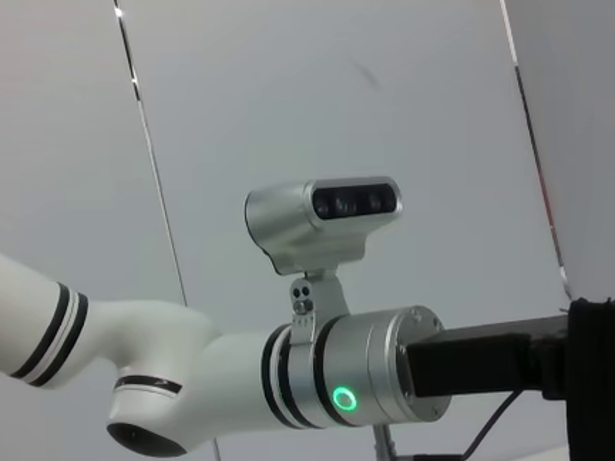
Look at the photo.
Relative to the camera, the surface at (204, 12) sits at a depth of 0.892 m.
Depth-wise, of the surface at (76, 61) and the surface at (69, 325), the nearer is the surface at (69, 325).
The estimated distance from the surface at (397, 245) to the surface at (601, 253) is 0.208 m.
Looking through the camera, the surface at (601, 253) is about 0.896 m away.
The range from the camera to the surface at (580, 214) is 0.915 m.
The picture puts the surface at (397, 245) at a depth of 0.921 m.
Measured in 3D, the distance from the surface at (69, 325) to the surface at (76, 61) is 0.403 m.
